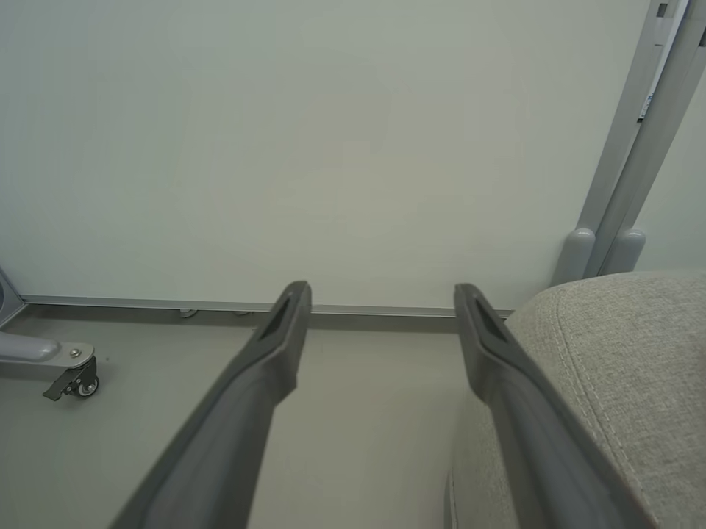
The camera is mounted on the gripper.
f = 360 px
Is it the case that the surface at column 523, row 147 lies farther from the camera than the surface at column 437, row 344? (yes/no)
No
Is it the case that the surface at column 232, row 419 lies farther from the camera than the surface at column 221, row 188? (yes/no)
No
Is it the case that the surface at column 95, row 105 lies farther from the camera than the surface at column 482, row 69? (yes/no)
Yes
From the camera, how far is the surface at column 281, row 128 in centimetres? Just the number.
44.5
